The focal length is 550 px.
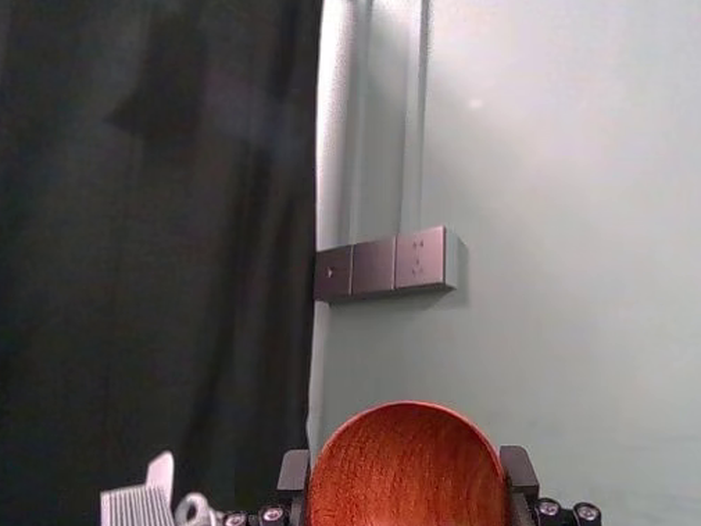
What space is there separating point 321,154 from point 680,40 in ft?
1.980

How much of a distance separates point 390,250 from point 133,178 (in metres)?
0.407

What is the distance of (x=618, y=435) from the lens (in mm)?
609

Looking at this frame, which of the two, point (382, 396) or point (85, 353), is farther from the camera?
point (382, 396)

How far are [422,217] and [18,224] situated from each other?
1.878 ft

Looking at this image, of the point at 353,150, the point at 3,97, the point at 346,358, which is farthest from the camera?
the point at 353,150

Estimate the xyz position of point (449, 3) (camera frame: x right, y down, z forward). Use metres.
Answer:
(0.172, -0.453, 0.948)

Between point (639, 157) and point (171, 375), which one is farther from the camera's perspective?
point (171, 375)

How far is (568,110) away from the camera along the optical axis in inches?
29.35

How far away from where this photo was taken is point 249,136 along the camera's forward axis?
38.26 inches

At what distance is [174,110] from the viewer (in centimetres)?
90.3

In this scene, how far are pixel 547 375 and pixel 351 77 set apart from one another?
68.7cm

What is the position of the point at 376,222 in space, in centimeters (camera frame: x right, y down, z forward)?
(4.6, -6.8, 93.2)

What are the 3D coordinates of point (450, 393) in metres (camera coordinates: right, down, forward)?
(0.141, 0.183, 0.762)

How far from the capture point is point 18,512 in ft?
2.278

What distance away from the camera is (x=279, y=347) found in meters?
0.902

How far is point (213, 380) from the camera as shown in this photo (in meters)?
0.853

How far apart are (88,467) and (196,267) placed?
319 millimetres

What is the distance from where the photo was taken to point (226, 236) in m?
0.908

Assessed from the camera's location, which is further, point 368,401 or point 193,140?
point 193,140

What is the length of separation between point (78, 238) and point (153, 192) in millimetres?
131

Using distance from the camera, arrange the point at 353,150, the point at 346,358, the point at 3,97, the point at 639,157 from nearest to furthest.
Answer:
the point at 639,157, the point at 3,97, the point at 346,358, the point at 353,150

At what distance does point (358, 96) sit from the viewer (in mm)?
1048
